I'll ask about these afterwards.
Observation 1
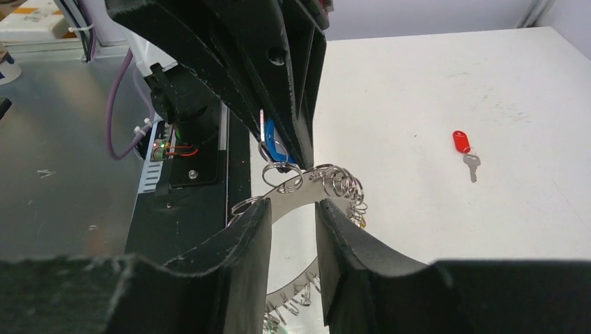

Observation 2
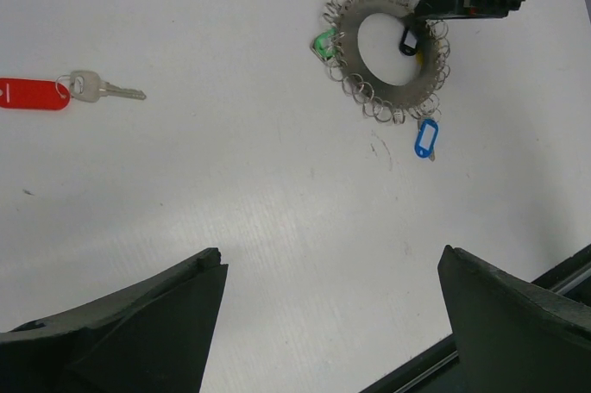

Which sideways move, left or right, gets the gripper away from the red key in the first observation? left
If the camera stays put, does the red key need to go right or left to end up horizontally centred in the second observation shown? right
